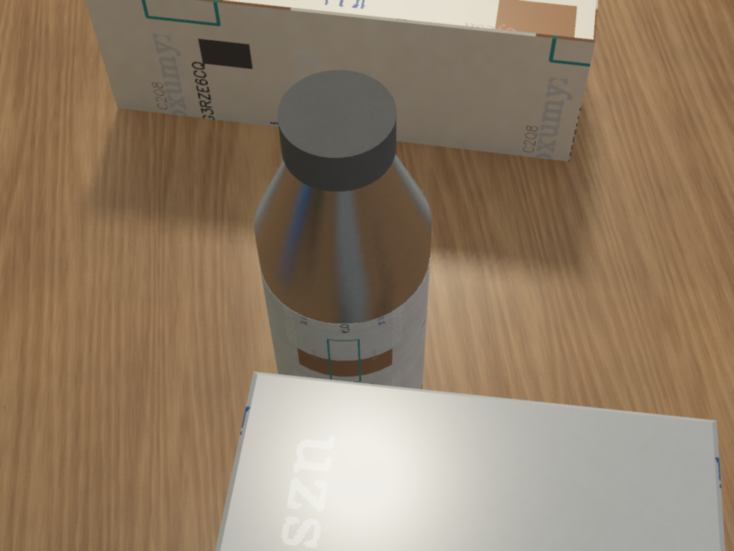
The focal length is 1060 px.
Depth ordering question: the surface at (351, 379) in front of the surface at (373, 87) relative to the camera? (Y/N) N
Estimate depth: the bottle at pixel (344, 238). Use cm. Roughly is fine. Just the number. 28
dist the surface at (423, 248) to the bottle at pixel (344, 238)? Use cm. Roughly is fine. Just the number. 3
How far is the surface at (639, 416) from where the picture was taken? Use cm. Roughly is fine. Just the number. 14
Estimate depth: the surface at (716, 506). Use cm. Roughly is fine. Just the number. 13
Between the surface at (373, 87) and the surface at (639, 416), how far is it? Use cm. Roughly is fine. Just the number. 15
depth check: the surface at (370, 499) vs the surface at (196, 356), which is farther surface at (196, 356)
